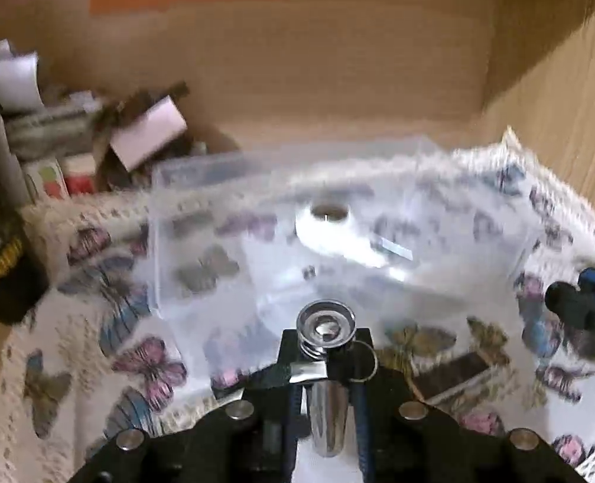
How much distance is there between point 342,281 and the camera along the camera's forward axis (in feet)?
0.617

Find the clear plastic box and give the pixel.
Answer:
(186,187)

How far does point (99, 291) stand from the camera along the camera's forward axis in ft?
0.841

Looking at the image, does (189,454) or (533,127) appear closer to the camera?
(189,454)

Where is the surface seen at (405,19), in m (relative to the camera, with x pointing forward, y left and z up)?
(0.377, -0.128, 0.279)

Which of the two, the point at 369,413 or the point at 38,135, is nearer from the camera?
the point at 369,413

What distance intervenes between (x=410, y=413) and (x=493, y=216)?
237 mm

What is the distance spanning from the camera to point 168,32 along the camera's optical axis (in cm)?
31.7

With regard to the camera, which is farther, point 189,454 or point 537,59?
point 537,59

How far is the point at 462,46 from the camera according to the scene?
1.371 ft

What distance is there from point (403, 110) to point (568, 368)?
382mm

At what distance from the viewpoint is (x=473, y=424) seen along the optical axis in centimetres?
18.6

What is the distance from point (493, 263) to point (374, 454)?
20.6 centimetres

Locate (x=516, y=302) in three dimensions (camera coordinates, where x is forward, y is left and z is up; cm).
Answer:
(26.6, -18.6, -5.2)

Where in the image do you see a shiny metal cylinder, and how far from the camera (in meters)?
[327, 339], 0.099 meters

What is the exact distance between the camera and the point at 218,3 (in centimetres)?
31.4

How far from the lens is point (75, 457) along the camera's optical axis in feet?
0.509

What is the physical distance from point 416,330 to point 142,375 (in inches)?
7.53

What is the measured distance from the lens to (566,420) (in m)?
0.175
